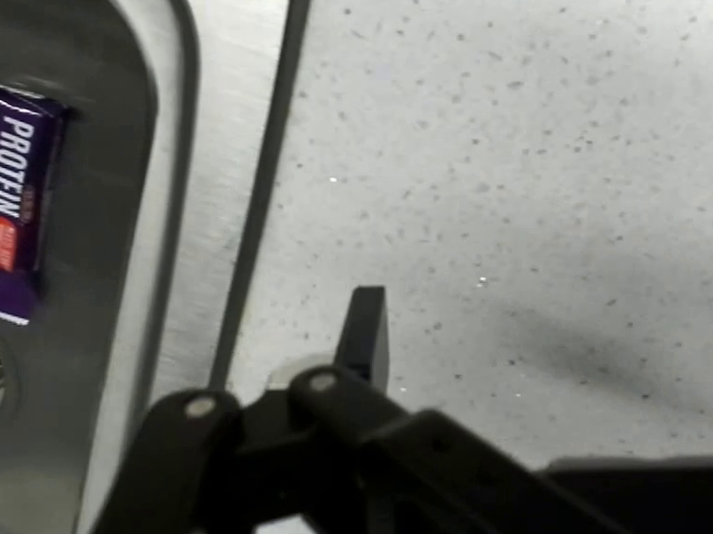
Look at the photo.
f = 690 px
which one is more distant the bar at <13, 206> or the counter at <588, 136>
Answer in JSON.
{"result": "bar"}
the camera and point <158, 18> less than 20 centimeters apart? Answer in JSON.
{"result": false}
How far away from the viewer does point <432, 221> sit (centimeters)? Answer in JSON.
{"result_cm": 24.8}
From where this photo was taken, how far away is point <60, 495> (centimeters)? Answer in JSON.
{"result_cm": 50.6}
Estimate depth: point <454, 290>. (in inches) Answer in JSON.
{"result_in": 10.0}
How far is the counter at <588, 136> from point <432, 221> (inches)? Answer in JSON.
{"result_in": 2.5}
